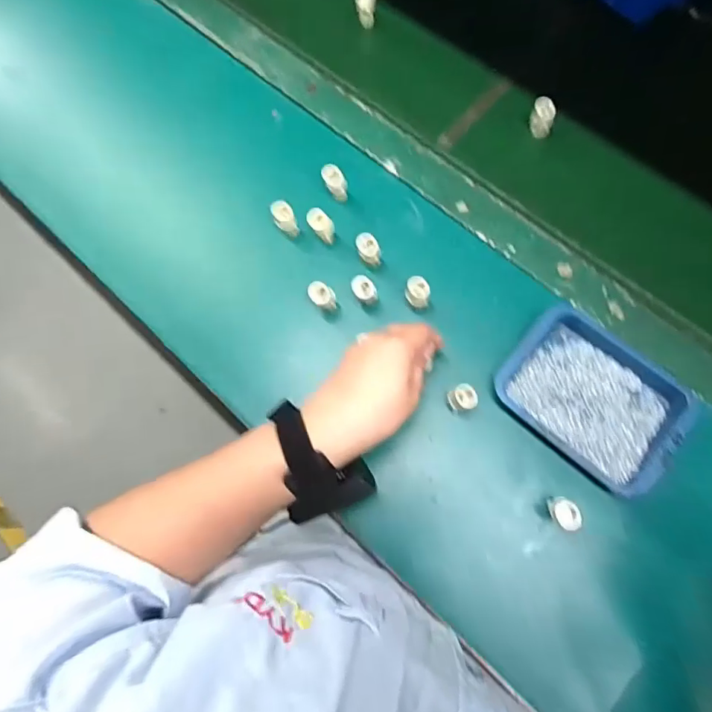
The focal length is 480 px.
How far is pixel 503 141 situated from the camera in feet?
1.846

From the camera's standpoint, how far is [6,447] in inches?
73.00

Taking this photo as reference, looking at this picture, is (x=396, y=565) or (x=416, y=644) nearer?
(x=416, y=644)

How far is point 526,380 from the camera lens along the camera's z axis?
456mm

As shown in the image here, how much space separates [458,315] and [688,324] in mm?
233

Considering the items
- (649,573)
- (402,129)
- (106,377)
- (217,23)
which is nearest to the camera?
(649,573)

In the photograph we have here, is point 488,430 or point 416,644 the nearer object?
point 416,644

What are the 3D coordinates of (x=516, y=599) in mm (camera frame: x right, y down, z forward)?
(140, 209, 424)

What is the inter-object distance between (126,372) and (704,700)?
3.782ft

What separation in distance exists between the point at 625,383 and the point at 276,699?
389 millimetres

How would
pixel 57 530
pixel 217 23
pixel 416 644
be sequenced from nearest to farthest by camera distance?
pixel 416 644, pixel 57 530, pixel 217 23

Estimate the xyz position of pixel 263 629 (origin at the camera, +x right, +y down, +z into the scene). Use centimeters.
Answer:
(-4.5, 13.4, 24.9)

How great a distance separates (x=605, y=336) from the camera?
1.492 ft

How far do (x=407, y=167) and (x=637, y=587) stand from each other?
0.465 meters

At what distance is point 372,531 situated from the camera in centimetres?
45.4

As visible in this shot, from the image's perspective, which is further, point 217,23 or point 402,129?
point 217,23

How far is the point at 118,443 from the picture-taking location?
1.170 metres

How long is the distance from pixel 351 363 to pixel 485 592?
237 mm

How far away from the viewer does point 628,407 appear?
1.450 ft

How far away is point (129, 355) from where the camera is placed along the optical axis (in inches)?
45.81

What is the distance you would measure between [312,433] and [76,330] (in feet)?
6.287

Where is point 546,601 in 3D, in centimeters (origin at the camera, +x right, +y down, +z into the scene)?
(16.4, 20.8, 41.9)

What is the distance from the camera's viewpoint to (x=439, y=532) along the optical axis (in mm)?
446
